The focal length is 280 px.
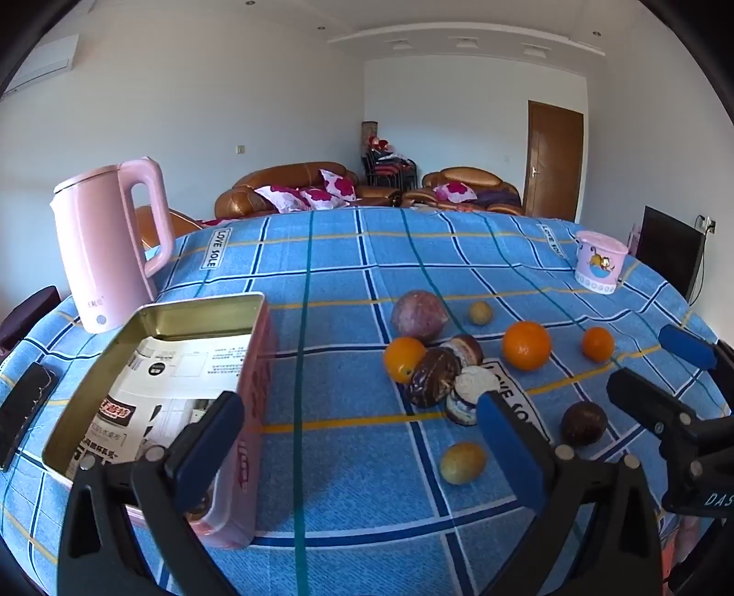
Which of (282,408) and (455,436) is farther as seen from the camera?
(282,408)

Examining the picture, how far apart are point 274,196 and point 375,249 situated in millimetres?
2100

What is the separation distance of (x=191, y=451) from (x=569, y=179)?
185.53 inches

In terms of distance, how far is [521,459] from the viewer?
0.06 m

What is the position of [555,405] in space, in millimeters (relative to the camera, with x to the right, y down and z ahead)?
(156, 73, 174)

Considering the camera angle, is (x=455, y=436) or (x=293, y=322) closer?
(x=455, y=436)

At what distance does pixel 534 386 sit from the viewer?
194 millimetres

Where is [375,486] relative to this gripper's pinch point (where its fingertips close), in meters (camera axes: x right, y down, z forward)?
(0.009, 0.063, 0.007)

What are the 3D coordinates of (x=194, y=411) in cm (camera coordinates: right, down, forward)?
(-12.6, 7.5, 17.9)

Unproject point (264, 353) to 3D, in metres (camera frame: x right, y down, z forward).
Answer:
(-0.072, 0.031, 0.205)

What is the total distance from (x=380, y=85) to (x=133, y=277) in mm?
4887

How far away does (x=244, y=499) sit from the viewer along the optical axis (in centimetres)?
11.1

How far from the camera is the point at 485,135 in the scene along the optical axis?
3193mm

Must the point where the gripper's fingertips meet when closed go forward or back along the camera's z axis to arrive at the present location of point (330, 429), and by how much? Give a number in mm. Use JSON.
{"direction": "forward", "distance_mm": 42}

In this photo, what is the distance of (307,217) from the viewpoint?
45.1cm

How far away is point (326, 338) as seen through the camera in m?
0.26

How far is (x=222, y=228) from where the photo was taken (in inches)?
17.06

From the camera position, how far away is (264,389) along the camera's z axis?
191mm

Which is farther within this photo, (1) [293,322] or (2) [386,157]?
(2) [386,157]

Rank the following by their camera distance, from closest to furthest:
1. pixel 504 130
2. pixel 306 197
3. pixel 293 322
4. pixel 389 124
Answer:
pixel 293 322
pixel 306 197
pixel 504 130
pixel 389 124

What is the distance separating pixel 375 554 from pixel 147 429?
0.18 metres

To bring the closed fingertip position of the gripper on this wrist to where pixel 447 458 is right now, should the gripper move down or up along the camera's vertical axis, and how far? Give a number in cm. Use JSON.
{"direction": "down", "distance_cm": 4.6}

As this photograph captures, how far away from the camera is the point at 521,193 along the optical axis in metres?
3.37

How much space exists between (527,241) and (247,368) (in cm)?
49.4

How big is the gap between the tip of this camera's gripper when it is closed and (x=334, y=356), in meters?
0.11

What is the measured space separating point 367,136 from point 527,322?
183.90 inches

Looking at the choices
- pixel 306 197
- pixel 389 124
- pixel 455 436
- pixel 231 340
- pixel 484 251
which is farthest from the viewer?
pixel 389 124
